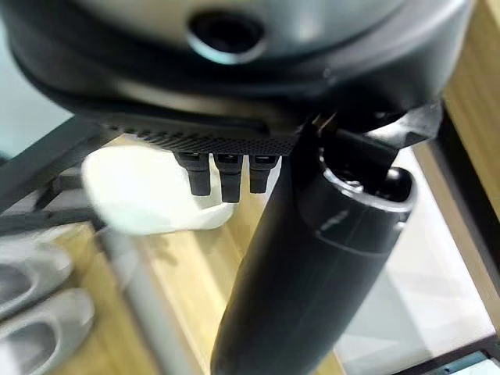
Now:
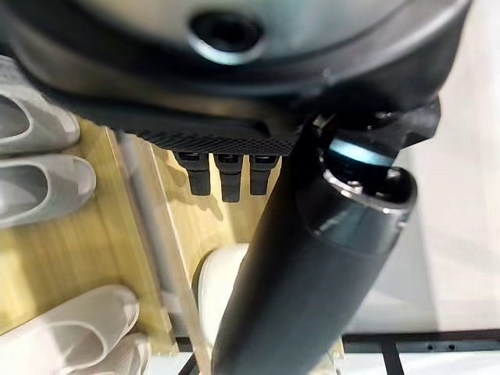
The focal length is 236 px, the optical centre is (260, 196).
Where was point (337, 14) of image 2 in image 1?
on the gripper
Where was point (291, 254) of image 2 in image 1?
on the gripper
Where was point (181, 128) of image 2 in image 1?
on the gripper
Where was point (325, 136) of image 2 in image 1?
on the gripper
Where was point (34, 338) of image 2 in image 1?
out of view
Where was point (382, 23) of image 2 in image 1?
on the gripper
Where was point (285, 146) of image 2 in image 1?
on the gripper
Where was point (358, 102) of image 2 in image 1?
on the gripper
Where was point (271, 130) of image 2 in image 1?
on the gripper
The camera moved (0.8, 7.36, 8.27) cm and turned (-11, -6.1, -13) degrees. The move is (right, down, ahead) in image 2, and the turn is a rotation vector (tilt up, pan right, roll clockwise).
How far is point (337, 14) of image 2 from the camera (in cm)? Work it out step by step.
In image 1: it moves with the camera, so can't triangulate
Depth ≈ 4.0 cm
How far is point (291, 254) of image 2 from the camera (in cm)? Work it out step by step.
In image 1: it moves with the camera, so can't triangulate
Depth ≈ 6.3 cm
